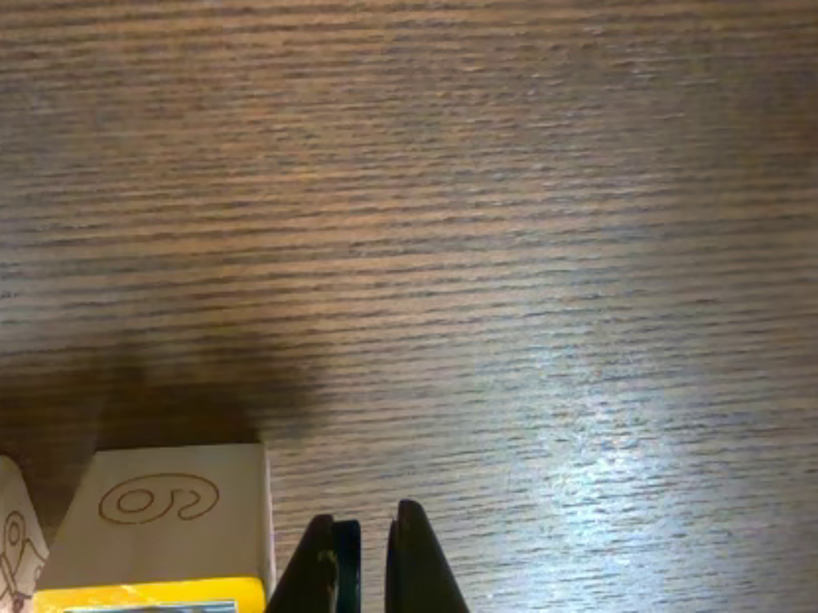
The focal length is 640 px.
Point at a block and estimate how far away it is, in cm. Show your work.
Position in the image: (154, 586)
Edge pixels: (46, 568), (271, 557)
Size in pixels = √((271 - 46)² + (568 - 557)²) = 225 px
True size ≈ 3.0 cm
Distance = focal length × true size / size in pixels = 640 × 3.0 / 225 = 8.5 cm
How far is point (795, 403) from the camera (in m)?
0.12
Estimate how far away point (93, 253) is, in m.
0.10
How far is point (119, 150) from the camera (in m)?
0.09
